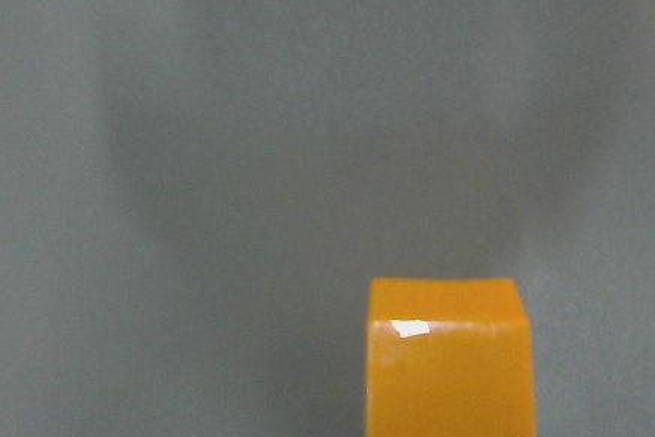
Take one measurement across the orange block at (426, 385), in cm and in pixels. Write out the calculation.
Real size ≈ 3.2 cm
Edges: (367, 385), (532, 385)
Apparent size = 532 - 367 = 165 px
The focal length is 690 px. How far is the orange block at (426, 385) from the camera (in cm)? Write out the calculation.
Distance = focal length × real size / apparent size = 690 × 3.2 / 165 = 13.4 cm
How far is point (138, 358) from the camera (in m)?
0.197
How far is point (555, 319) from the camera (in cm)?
19.5
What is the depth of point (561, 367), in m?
0.197
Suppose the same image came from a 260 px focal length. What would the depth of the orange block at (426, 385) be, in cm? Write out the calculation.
Distance = focal length × real size / apparent size = 260 × 3.2 / 165 = 5.0 cm
